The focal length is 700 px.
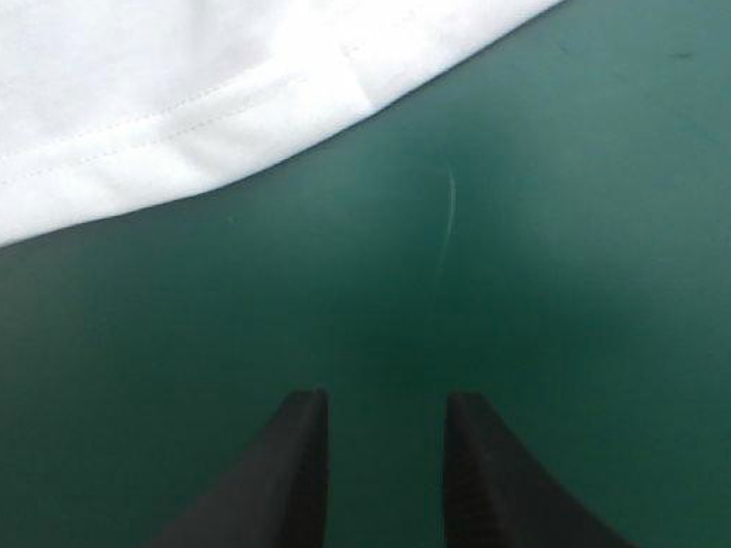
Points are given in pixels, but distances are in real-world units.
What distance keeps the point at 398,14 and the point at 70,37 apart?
7.6 centimetres

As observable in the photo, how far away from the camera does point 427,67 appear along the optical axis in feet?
0.515

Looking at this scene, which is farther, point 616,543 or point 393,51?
point 393,51

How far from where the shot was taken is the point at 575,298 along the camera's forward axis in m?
0.165

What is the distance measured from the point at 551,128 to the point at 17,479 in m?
0.164

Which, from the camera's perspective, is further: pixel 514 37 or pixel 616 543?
pixel 514 37

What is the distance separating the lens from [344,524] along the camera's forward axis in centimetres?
18.4

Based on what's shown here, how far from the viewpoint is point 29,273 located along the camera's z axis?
7.05 inches

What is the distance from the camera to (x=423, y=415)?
0.575 ft

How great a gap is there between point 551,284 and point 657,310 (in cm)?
2.5

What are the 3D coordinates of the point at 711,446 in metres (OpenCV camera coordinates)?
(0.082, 0.041, 0.168)

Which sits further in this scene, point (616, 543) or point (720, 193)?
point (720, 193)

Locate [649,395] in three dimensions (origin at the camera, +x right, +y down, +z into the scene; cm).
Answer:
(6.7, 2.9, 16.7)

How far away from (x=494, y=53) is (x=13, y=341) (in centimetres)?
13.9

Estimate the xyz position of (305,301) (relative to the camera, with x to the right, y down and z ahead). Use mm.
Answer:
(-15, 7, 173)

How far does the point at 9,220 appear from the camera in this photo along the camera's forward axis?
17.5cm

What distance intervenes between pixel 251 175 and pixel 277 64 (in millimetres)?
26

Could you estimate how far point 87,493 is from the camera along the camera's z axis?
190 mm

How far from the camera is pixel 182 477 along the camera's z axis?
7.32 inches

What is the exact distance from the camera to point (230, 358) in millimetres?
178

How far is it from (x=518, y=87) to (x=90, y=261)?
0.112 metres
